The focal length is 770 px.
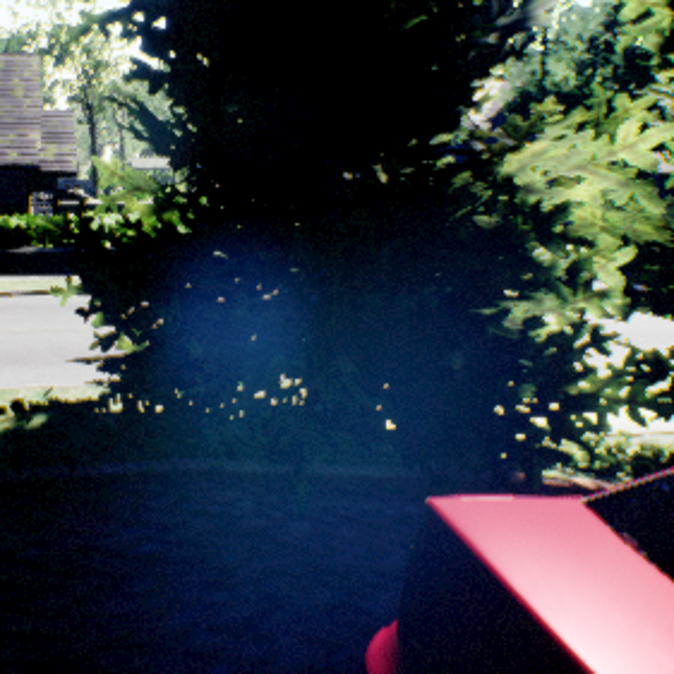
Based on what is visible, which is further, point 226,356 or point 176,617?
point 226,356

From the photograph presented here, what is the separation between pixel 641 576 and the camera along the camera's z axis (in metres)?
1.85

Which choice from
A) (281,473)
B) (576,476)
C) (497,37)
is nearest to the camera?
(281,473)

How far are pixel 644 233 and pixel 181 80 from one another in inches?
215

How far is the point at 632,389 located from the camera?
19.2ft

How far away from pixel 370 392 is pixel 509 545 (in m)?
5.02

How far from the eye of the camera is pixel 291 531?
4703 millimetres

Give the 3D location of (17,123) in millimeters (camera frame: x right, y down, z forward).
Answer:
(-11160, -7423, 24734)

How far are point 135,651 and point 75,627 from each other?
294mm

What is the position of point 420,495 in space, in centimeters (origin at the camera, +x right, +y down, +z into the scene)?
(53, 107, 586)

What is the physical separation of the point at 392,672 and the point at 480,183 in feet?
15.7

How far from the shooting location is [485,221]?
20.8ft

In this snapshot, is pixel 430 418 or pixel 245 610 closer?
pixel 245 610

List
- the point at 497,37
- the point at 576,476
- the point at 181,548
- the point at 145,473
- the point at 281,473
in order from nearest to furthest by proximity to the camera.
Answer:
the point at 181,548
the point at 145,473
the point at 281,473
the point at 497,37
the point at 576,476

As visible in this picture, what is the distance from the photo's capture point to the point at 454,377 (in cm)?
608

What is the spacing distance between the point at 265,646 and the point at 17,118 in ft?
84.1

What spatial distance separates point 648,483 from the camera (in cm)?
231

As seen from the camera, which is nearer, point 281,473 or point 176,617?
point 176,617

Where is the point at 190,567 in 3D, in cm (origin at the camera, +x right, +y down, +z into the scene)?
(-76, 115, 402)

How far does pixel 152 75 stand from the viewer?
19.5ft

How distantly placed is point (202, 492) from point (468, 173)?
3.26 m

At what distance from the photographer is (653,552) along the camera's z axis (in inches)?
77.6

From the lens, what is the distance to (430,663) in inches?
78.6
